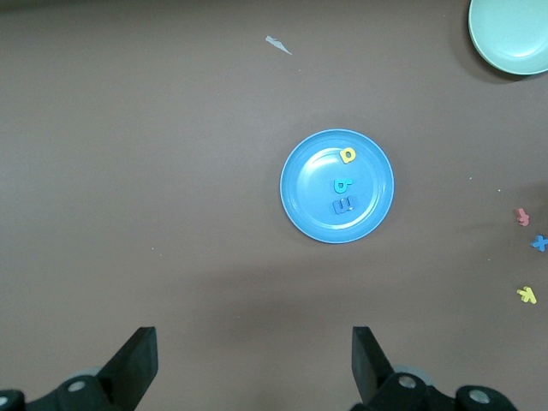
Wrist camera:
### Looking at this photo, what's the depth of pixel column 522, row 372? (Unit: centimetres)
approximately 62.0 cm

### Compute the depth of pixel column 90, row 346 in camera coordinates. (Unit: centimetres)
approximately 61.6 cm

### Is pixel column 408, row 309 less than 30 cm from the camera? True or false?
false

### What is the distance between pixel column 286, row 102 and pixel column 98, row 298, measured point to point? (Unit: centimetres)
approximately 49.6 cm

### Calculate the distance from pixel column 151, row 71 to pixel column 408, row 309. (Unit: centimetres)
approximately 63.4 cm

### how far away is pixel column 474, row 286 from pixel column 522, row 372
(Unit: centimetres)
approximately 19.0 cm

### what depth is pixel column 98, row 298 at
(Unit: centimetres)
approximately 60.9 cm

